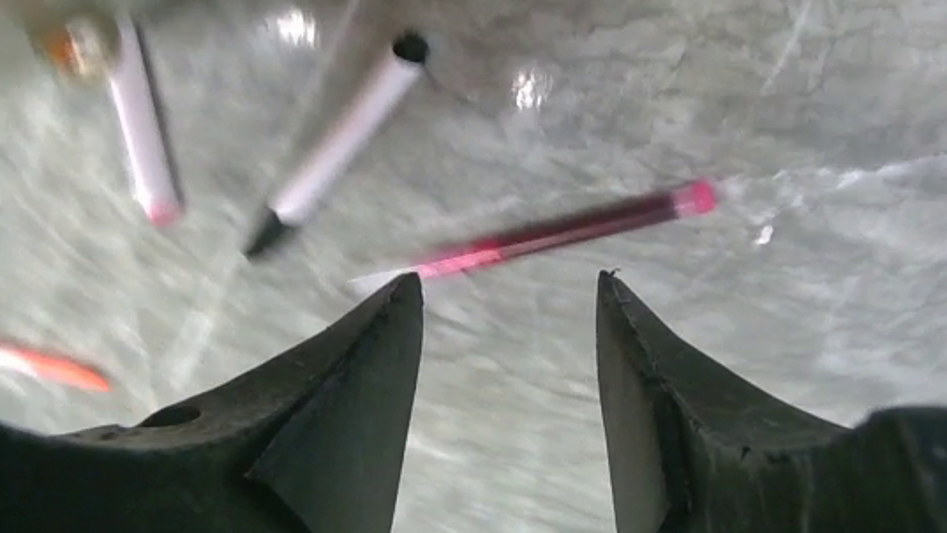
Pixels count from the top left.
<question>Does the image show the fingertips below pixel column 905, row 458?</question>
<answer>No.</answer>
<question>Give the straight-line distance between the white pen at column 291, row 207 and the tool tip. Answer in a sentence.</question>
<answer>Measured at the fingertips, my distance to the white pen at column 291, row 207 is 0.148 metres.</answer>
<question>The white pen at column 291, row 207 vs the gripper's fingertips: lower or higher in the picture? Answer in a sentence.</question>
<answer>The white pen at column 291, row 207 is higher in the picture.</answer>
